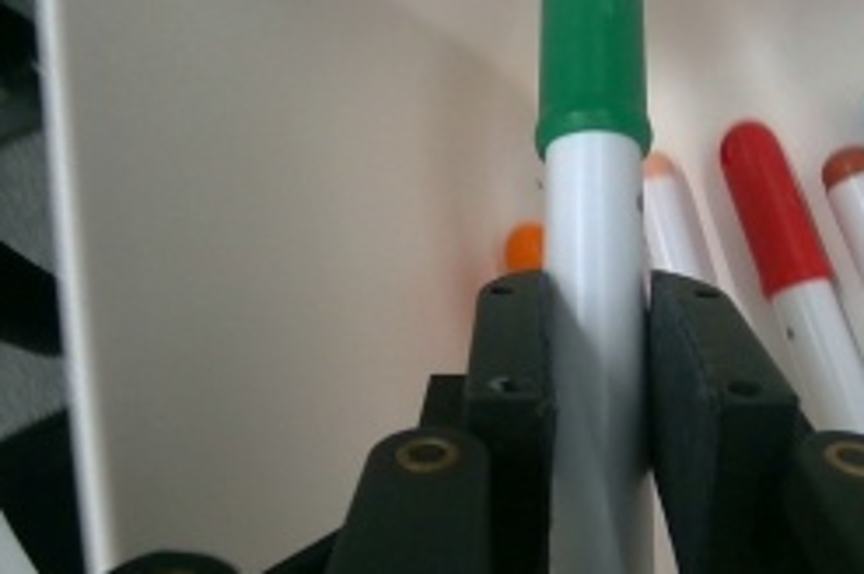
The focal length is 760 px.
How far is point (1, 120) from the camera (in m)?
1.214
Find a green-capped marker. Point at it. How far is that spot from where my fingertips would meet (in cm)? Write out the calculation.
Where the fingertips would meet: pixel (581, 321), depth ≈ 11.2 cm
Green-capped marker: pixel (592, 68), depth ≈ 11.5 cm
Ahead = object depth − fingertip depth = 11.5 − 11.2 = 0.3 cm
Right of the fingertips ≈ 0.2 cm
Down from the fingertips ≈ -3.8 cm
Straight-line distance = √(ahead² + right² + down²) = √(0.3² + 0.2² + (-3.8)²) = 3.8 cm
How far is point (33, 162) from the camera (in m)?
1.187
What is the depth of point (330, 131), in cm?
14.3
